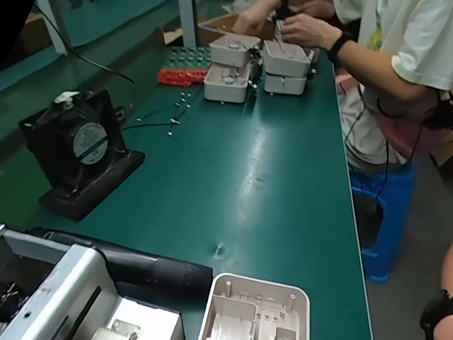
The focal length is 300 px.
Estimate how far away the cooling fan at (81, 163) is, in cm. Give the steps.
Edge pixels: (30, 115), (87, 214)
Actual span: about 17.1 cm
Apparent span = sqrt((87 - 30)^2 + (214 - 115)^2) = 114 px
Distance = focal length * actual span / apparent span = 300 * 17.1 / 114 = 45.0 cm
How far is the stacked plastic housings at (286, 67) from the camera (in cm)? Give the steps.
Edge pixels: (286, 42), (286, 94)
Actual span: about 12.8 cm
Apparent span = 94 - 42 = 52 px
Distance = focal length * actual span / apparent span = 300 * 12.8 / 52 = 73.8 cm
